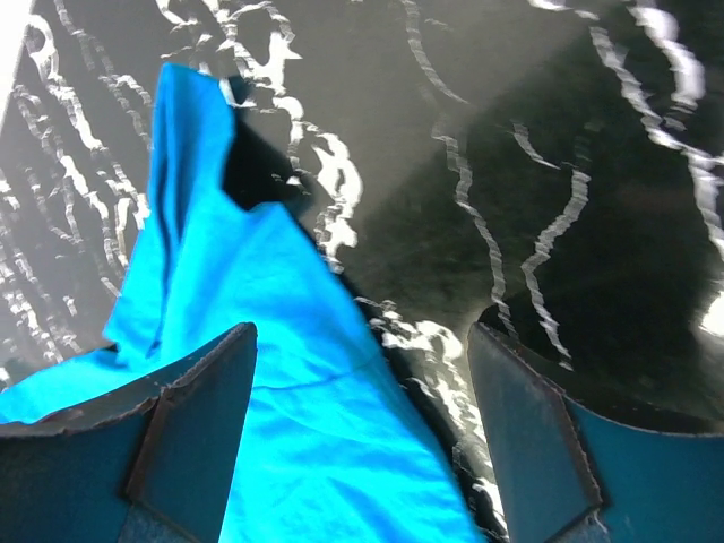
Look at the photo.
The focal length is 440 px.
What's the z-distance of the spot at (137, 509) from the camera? 7.2 centimetres, roughly.
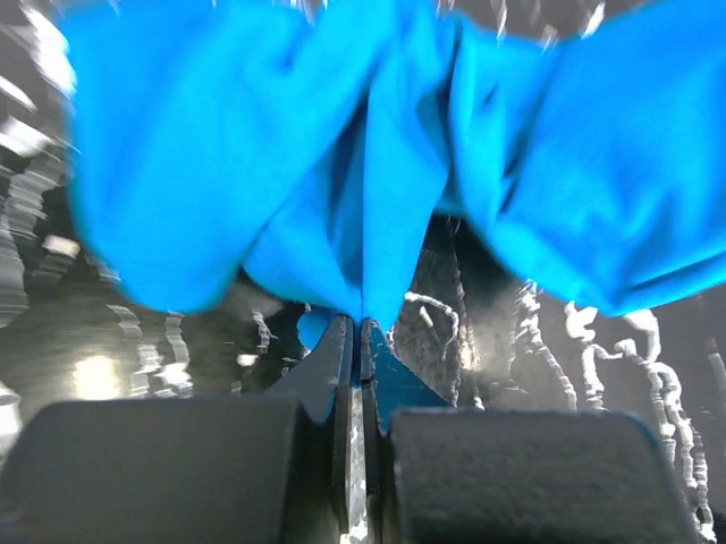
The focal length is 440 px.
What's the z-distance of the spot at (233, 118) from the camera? 15.8 centimetres, roughly.
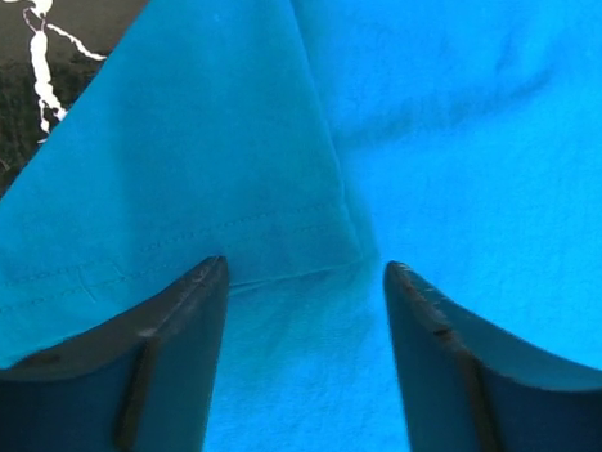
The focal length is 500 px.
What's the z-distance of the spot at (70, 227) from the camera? 14.1 centimetres, roughly.
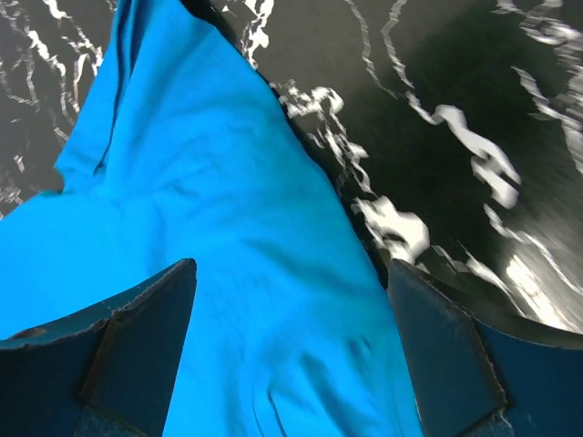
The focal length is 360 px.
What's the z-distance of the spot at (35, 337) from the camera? 7.2 centimetres, roughly.
